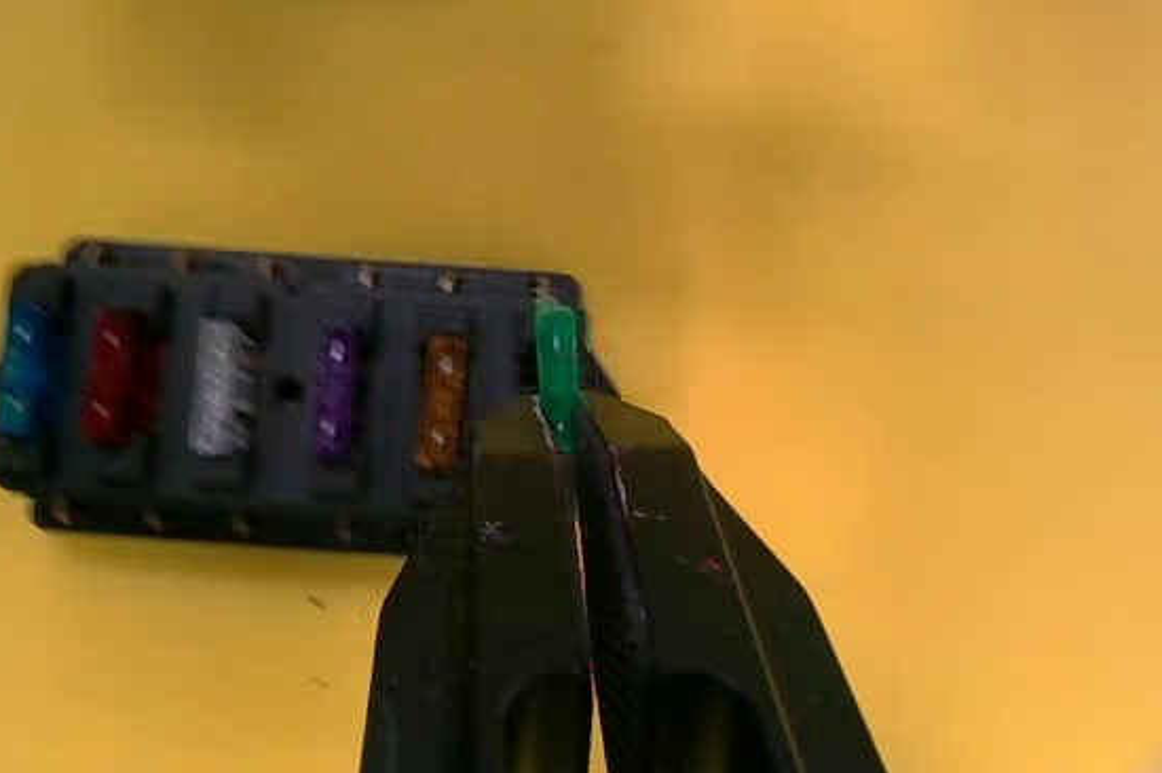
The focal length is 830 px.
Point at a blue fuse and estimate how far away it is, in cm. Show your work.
Pixel: (24, 379)
Edge pixels: (23, 300), (23, 440)
Size in pixels = 440 - 300 = 140 px
Real size: about 2.2 cm
Depth = focal length * real size / size in pixels = 830 * 2.2 / 140 = 13.0 cm
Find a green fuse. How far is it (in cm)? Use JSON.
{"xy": [554, 319], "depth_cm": 9.7}
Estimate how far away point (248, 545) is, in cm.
13.5
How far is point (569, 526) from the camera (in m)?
0.070
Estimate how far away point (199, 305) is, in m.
0.135
